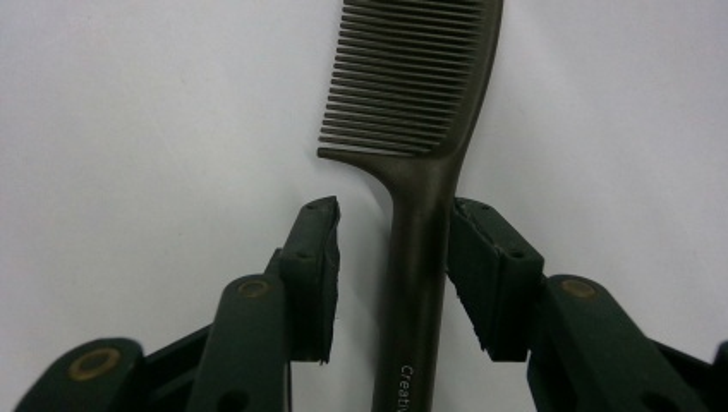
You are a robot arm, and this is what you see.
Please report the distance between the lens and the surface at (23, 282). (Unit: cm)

11.9

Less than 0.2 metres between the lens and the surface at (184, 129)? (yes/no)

Yes

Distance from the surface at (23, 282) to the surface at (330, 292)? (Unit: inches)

4.3

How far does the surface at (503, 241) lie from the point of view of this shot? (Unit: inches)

3.0

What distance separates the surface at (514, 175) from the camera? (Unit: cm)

12.9

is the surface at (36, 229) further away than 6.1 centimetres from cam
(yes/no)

Yes

